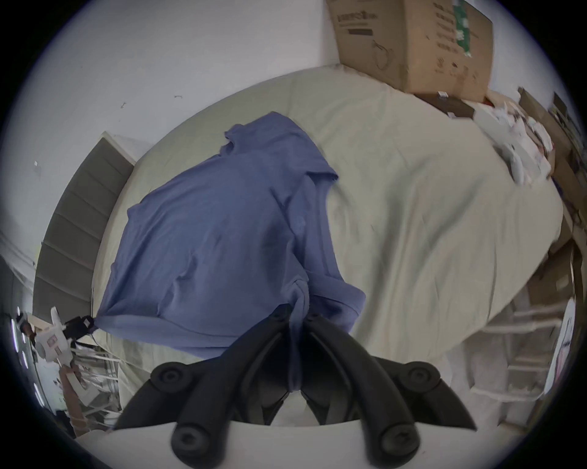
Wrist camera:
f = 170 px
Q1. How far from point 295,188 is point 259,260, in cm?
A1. 12.1 cm

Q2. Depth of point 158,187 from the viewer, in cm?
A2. 43.7 cm

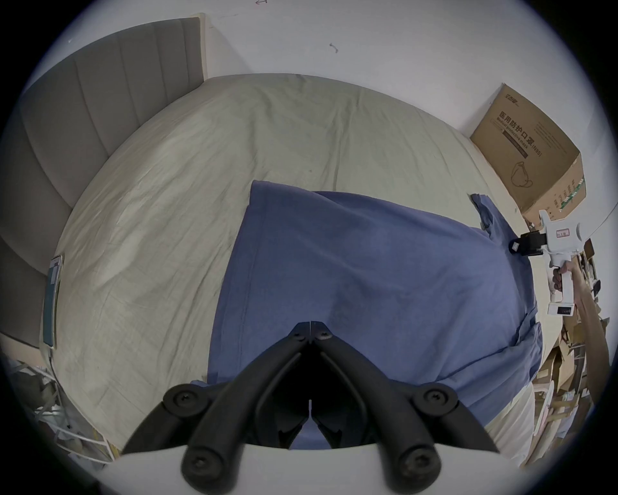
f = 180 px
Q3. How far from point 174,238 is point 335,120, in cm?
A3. 38.2 cm

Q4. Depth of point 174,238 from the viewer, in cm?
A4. 16.9 cm

